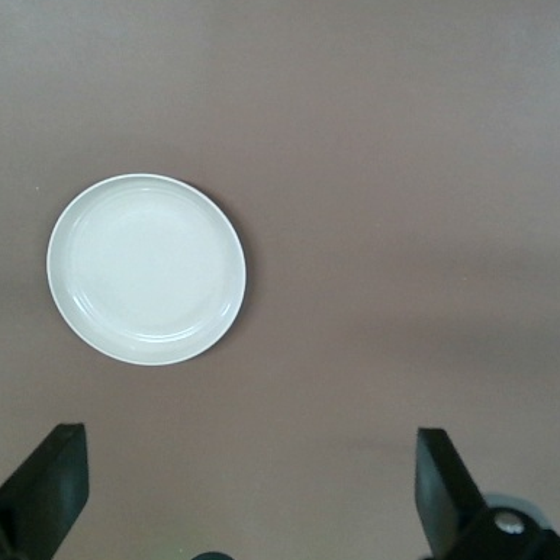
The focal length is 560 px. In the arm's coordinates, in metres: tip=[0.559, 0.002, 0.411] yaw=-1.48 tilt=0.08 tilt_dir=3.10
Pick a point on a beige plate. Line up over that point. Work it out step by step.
Beige plate: pixel (147, 269)
Where the gripper would land: (283, 215)
Gap right in the image ≈ -0.142 m
Gap up in the image ≈ -0.054 m
Image right, in the arm's axes = (cos(yaw), sin(yaw)) = (cos(-1.48), sin(-1.48)) = (0.091, -0.996)
Image up, in the arm's axes = (-sin(yaw), cos(yaw)) = (0.996, 0.091)
Move = gap right · image right + gap up · image up = -0.142 · (0.091, -0.996) + (-0.054) · (0.996, 0.091) = (-0.067, 0.137) m
Goal = tip + move = (0.559, 0.002) + (-0.067, 0.137) = (0.492, 0.139) m
Distance to move = √((-0.067)² + 0.137²) = 0.153 m
Already lined up (within 0.02 m)? 0.153 ≥ 0.02, so no
